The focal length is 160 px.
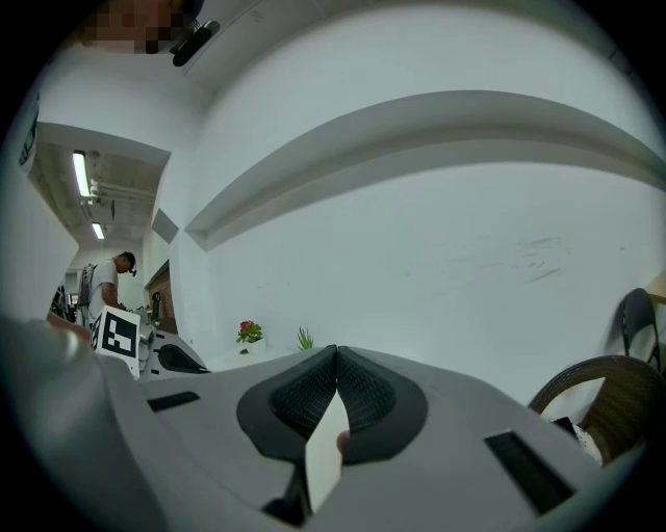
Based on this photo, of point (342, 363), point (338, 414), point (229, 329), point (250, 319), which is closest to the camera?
point (342, 363)

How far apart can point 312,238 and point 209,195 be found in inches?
24.49

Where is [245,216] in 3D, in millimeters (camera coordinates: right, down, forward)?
(-477, -271, 746)

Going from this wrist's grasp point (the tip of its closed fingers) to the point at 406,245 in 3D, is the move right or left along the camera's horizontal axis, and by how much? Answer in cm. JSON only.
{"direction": "right", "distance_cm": 22.2}

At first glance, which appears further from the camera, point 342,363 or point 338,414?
point 338,414

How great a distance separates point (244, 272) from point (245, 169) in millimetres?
489

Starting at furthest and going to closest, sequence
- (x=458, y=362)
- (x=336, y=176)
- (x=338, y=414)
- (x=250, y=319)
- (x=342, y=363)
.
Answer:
1. (x=250, y=319)
2. (x=336, y=176)
3. (x=458, y=362)
4. (x=338, y=414)
5. (x=342, y=363)

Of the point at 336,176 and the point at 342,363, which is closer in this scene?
the point at 342,363

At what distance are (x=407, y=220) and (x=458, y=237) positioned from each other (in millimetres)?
160

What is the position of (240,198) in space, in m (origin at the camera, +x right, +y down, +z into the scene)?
(-0.480, -0.350, 0.694)

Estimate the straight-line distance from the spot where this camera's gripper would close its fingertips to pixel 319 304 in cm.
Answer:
47.1

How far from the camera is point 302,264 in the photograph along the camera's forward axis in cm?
59.5

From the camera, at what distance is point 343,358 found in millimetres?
94

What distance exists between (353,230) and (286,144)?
1.212ft

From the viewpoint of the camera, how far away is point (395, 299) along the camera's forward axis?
1.515 ft

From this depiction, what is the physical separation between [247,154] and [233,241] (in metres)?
0.469

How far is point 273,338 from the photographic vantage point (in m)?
0.672

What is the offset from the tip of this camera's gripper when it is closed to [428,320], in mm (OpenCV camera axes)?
(288, 107, 316)

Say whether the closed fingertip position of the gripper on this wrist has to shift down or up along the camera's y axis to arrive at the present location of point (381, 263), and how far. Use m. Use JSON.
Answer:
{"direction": "up", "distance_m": 0.066}

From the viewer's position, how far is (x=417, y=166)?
16.65 inches

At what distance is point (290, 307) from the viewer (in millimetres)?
622

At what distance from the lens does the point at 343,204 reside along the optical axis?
1.726 ft

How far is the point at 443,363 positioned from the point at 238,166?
105.9 cm

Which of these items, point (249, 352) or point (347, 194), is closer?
point (347, 194)

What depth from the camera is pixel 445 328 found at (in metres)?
0.400

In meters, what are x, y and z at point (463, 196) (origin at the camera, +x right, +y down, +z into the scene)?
(0.386, -0.213, 0.372)

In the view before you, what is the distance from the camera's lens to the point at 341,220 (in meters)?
0.530
